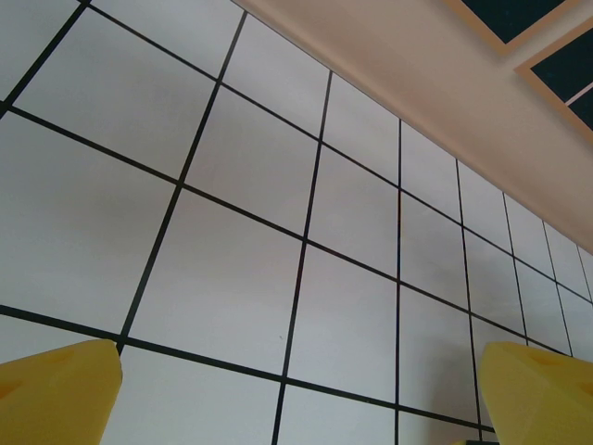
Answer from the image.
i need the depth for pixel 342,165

Somewhere near 33.3 centimeters.

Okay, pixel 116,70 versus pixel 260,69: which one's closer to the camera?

That would be pixel 116,70.

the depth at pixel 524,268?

About 45.7 centimeters.

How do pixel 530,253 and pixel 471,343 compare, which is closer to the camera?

Pixel 471,343 is nearer the lens.

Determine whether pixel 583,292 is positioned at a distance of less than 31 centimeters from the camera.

nope

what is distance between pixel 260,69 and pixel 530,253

It's about 41.4 centimeters.

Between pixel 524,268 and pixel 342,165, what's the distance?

Around 29.6 centimeters, point to point.

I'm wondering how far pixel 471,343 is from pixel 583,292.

About 31.4 centimeters, straight-line.

